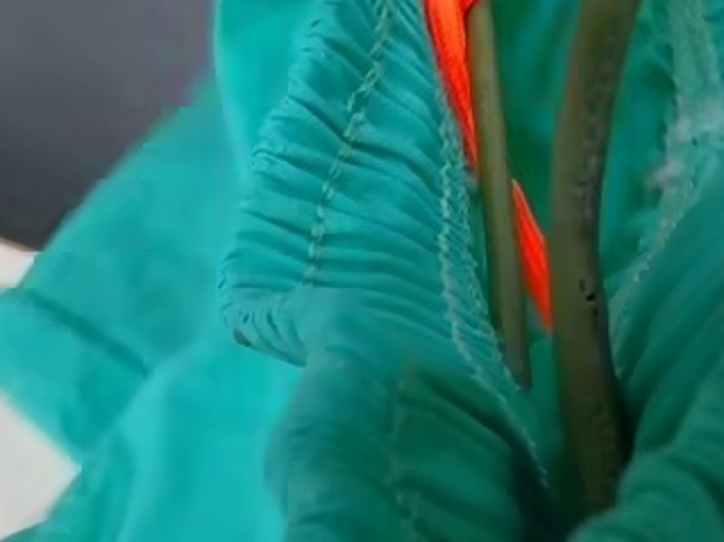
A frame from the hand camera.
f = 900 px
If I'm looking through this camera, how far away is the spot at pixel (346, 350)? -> 0.086 m.
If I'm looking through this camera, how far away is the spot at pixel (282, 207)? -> 0.107 m.
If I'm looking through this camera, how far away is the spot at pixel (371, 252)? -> 0.103 m.
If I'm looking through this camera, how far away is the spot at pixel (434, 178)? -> 0.107 m.
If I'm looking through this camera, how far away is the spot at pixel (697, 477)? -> 0.069 m.
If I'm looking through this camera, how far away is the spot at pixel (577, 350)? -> 0.082 m.
